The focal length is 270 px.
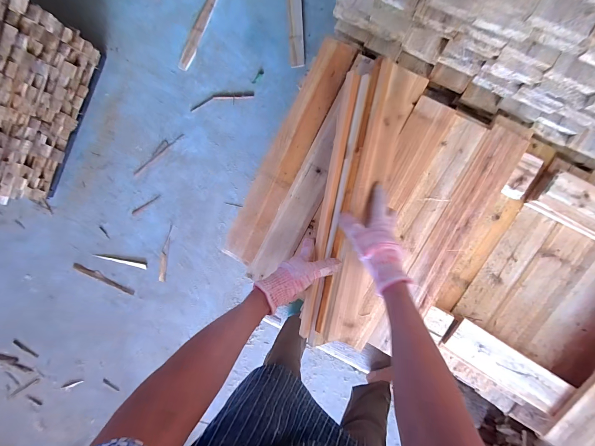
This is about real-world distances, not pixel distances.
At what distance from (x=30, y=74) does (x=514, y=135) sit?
187.6cm

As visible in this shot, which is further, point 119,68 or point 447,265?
point 119,68

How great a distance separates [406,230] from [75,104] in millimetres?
1876

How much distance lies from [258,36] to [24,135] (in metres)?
1.307

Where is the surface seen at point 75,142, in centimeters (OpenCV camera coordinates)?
(-130.3, -47.0, 155.9)

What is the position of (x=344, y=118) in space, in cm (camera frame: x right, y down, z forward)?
(8.4, -18.6, 47.5)

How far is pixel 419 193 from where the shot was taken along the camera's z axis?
1.694 feet

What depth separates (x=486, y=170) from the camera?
0.497 meters

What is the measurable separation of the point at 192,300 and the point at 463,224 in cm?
157.9

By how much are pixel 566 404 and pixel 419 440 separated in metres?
0.458

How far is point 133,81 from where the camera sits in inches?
61.99

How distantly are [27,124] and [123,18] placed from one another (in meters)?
0.782

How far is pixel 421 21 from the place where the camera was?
0.419m

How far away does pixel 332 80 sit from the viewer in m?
0.525

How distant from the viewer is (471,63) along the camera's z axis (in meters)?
0.465

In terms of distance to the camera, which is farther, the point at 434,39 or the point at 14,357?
the point at 14,357

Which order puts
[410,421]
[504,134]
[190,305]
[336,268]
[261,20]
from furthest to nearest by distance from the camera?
[190,305] > [261,20] > [504,134] > [336,268] > [410,421]

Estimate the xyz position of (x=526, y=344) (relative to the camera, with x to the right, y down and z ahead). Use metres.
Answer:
(0.471, 0.252, 0.549)

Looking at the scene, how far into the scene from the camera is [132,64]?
61.10 inches

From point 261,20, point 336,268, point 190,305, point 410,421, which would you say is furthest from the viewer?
point 190,305

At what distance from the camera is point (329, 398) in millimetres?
1474

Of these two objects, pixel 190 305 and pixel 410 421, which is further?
pixel 190 305

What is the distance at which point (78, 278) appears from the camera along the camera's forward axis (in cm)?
175.2
